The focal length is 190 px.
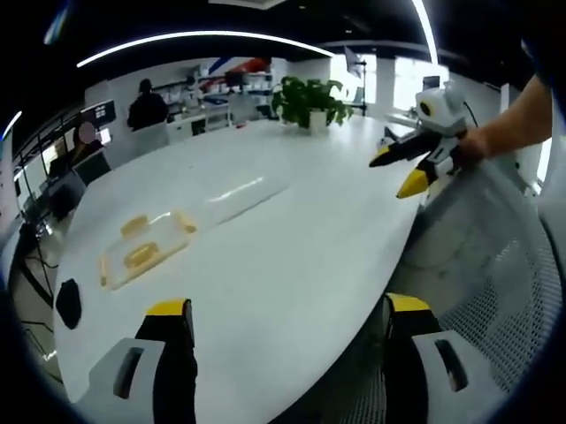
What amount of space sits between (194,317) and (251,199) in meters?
0.24

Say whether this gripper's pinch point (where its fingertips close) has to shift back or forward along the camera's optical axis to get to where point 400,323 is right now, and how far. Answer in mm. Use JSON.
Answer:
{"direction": "back", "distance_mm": 55}

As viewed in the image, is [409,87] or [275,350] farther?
[409,87]

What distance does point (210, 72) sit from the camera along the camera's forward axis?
12.030 ft

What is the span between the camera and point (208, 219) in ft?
1.01

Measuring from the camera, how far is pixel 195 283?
7.92 inches

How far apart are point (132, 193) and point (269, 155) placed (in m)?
0.45

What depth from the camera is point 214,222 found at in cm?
30.2

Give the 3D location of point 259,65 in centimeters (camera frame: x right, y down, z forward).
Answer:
(-86.6, -448.4, 440.1)

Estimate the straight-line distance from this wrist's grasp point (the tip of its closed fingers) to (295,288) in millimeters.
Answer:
86

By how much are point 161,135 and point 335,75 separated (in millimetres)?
5545

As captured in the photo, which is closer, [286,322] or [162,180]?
[286,322]

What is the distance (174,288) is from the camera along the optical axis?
19.2 cm

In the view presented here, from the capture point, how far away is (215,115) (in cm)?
255.6

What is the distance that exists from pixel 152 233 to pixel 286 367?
29.8cm

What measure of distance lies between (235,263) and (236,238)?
48 mm

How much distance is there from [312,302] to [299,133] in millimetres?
794

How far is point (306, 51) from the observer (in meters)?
4.34

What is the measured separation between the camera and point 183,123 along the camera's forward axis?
7.368 feet

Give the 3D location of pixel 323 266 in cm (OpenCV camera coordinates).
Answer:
(4.4, 6.7, 22.6)

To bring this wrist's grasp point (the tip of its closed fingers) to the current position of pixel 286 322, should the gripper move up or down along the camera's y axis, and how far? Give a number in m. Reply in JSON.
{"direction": "down", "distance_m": 0.061}

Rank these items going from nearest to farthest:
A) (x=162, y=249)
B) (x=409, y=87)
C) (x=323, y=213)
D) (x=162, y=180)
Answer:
(x=162, y=249), (x=323, y=213), (x=162, y=180), (x=409, y=87)

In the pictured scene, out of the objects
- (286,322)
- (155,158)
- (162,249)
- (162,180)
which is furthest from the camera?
(155,158)

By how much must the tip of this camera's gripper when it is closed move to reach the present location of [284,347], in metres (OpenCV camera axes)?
(-0.001, 0.077, 0.020)

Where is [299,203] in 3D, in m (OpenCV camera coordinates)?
(0.021, -0.016, 0.343)

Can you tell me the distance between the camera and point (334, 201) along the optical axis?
1.132 ft

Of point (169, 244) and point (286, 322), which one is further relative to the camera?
point (169, 244)
